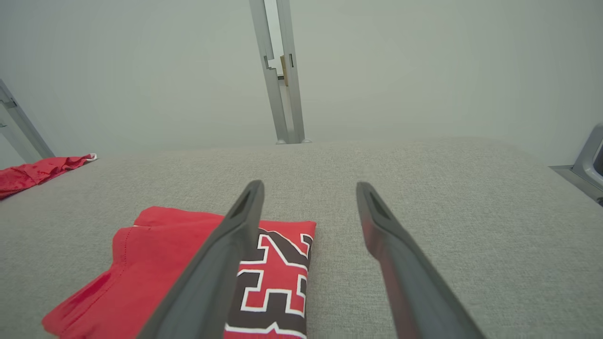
camera depth of the point at (x=365, y=96) - 0.680 meters
the point at (x=395, y=75)/the point at (x=222, y=286) farther from lens - the point at (x=395, y=75)
the point at (x=422, y=22) camera range - 0.570 meters
3D distance between the point at (x=365, y=96) and the point at (x=222, y=286) - 0.695 meters
the point at (x=363, y=122) camera distance - 0.723 meters
depth at the point at (x=399, y=85) - 0.656 meters
depth of the point at (x=363, y=73) - 0.648 meters
